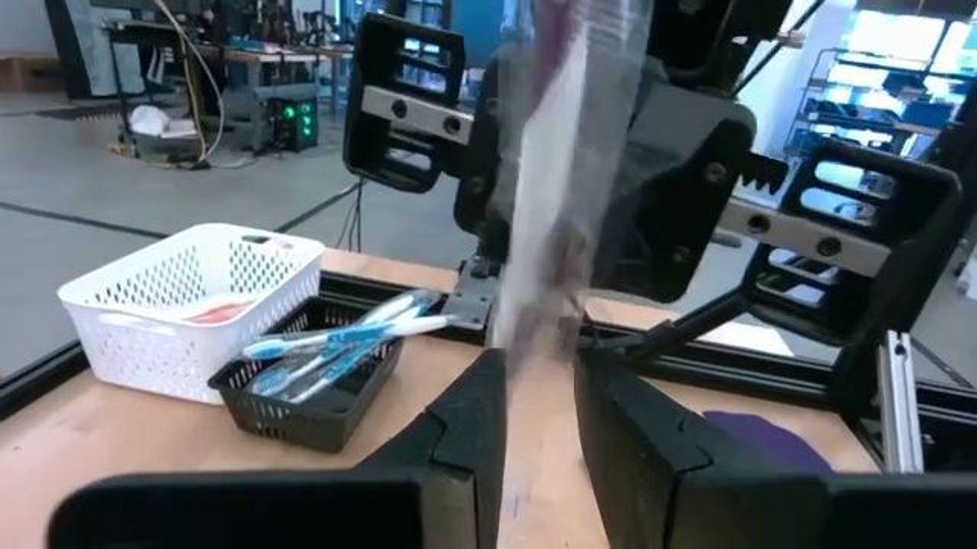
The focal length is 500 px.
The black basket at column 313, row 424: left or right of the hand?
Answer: left
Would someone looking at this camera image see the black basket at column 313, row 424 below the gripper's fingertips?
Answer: yes
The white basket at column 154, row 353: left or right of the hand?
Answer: left
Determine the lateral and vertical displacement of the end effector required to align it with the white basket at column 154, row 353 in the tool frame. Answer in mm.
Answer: left: 276mm, down: 130mm
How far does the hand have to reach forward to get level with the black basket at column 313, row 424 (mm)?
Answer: 209mm
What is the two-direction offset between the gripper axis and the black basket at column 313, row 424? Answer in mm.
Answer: left: 143mm, down: 170mm
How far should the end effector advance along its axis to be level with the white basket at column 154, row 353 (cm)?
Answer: 24.4cm
